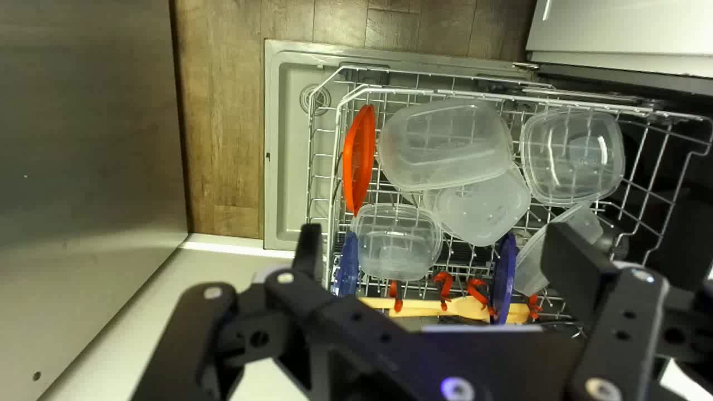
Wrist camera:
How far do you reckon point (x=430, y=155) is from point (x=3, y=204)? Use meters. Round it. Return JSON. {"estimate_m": 0.65}
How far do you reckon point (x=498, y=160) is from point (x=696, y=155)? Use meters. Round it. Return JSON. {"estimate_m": 0.27}
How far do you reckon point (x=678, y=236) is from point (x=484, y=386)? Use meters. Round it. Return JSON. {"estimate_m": 0.72}
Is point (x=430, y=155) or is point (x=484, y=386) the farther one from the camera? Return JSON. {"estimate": "point (x=430, y=155)"}
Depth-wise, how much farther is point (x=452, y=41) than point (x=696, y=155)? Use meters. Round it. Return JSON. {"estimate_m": 0.53}
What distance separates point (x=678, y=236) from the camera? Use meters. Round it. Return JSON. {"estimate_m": 0.62}
